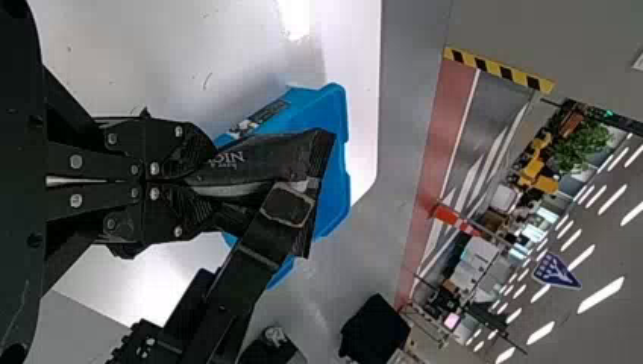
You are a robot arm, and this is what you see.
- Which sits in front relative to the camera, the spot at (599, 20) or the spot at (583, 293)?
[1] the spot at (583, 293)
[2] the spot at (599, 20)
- [2] the spot at (599, 20)
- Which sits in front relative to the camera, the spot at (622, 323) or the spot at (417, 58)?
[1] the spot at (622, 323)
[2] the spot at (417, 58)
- [2] the spot at (417, 58)
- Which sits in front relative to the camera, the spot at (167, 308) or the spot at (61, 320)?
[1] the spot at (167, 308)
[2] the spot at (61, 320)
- [1] the spot at (167, 308)
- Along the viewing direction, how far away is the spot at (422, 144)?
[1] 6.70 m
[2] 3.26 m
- [2] 3.26 m
